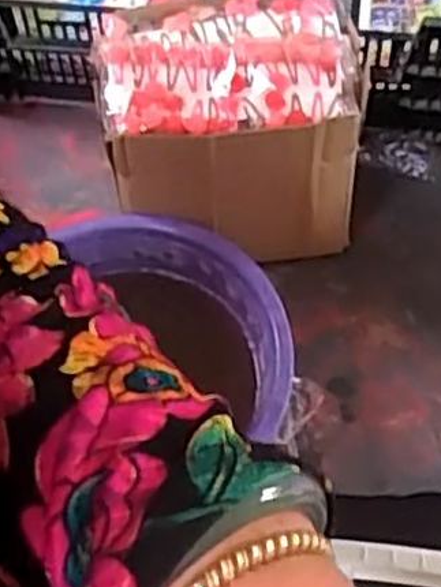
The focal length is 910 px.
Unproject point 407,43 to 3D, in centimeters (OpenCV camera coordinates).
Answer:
(19.5, -26.1, 92.3)

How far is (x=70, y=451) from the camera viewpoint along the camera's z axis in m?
0.255

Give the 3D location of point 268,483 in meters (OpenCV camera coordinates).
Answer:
(0.013, 0.049, 0.241)

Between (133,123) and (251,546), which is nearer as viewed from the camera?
(251,546)

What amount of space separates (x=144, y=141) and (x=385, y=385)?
1.113 feet

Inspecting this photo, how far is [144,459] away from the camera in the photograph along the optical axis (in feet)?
0.817

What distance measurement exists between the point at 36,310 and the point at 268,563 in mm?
110

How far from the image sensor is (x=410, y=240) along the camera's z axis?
0.977 m

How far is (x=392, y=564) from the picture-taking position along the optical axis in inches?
12.65

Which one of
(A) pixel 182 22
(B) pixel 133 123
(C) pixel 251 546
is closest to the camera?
(C) pixel 251 546

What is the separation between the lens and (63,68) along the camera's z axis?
105.4 centimetres

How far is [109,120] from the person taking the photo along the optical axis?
2.515 ft

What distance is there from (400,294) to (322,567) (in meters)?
0.726

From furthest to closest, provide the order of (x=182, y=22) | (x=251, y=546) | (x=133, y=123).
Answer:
(x=182, y=22), (x=133, y=123), (x=251, y=546)

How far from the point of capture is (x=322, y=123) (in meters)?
0.768

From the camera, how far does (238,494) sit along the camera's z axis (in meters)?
0.234

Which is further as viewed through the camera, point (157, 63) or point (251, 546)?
point (157, 63)

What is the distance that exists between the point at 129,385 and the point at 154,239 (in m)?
0.607

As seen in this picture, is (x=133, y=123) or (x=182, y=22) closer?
(x=133, y=123)

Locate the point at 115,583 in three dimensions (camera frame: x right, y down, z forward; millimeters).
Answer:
(-26, 71, 230)

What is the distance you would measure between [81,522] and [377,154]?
2.746 feet

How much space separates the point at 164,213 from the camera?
34.54 inches

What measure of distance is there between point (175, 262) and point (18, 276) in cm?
57.7
